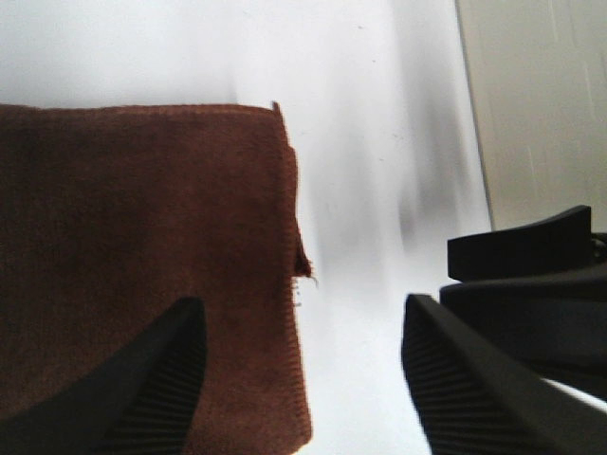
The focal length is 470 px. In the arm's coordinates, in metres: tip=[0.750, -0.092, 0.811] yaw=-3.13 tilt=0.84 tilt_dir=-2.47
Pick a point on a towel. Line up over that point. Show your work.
Towel: at (137, 208)
Where the gripper would land: (155, 304)
Error right in the picture ≈ -0.018 m
Error up in the picture ≈ 0.035 m
Picture right, in the arm's axes = (cos(yaw), sin(yaw)) = (cos(-3.13), sin(-3.13)) = (-1.000, -0.012)
Picture up, in the arm's axes = (-sin(yaw), cos(yaw)) = (0.012, -1.000)
Move = error right × picture right + error up × picture up = -0.018 × (-1.000, -0.012) + 0.035 × (0.012, -1.000) = (0.018, -0.035) m
Target = tip + move = (0.750, -0.092) + (0.018, -0.035) = (0.768, -0.127) m
Length of the move = √(0.018² + (-0.035)²) = 0.039 m
Lined up already (within 0.02 m)? 0.039 ≥ 0.02, so no
